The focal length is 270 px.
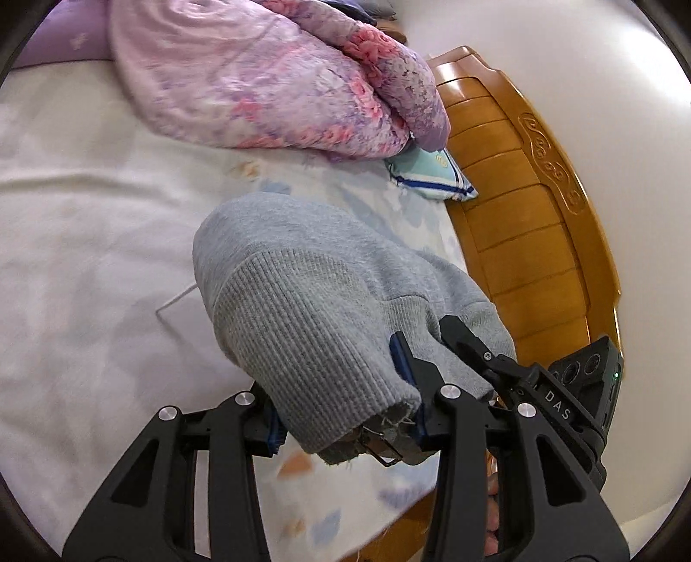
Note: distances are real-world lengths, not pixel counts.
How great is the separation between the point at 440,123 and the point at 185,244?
0.624 meters

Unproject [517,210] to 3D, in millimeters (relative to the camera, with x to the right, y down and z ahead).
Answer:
(627, -246, 799)

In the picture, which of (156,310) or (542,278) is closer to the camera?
(156,310)

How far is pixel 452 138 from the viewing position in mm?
971

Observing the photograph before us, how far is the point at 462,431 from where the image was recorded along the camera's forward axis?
6.0cm

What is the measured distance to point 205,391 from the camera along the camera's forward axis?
0.243m

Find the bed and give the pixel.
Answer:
(87,225)

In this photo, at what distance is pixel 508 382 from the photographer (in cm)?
11.9

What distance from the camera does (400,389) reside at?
7.6cm

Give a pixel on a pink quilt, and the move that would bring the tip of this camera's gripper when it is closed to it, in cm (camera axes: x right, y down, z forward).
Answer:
[276, 82], offset (-11.9, -36.9, 22.0)

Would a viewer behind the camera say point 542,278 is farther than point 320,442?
Yes

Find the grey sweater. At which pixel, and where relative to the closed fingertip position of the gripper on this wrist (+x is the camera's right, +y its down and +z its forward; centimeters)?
[311, 311], offset (-1.1, -2.4, -4.7)

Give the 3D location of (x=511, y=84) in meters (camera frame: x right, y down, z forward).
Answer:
(0.768, -0.900, 0.793)

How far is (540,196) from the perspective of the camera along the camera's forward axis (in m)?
0.751

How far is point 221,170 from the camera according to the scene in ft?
1.152

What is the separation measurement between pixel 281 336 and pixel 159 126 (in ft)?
1.349

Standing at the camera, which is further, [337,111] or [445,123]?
[445,123]

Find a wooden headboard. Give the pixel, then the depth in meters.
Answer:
(536,241), 0.753 meters

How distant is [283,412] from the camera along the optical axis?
7.4cm

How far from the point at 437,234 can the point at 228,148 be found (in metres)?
0.673

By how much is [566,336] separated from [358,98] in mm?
940
